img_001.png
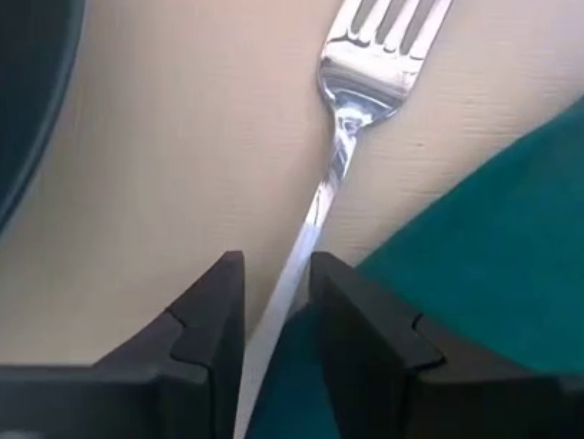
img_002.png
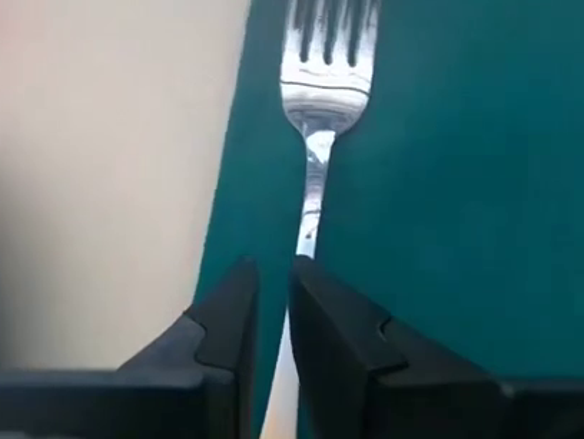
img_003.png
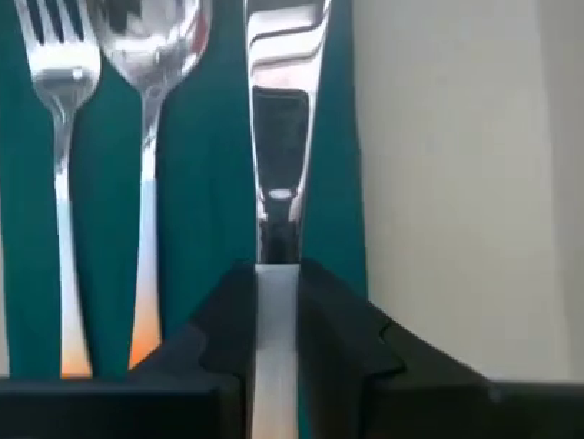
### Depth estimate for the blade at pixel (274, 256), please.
10.5 cm.

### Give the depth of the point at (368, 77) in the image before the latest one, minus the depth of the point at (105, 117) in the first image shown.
2.8 cm.

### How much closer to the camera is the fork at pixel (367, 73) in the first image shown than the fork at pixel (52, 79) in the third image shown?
2.1 cm.

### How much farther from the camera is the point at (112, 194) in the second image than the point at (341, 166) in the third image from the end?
2.4 cm.

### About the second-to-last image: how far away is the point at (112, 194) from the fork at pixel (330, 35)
8.3 cm.

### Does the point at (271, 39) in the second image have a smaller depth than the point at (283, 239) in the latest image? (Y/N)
N.

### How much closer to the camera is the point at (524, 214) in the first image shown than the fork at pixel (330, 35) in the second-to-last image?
2.0 cm.

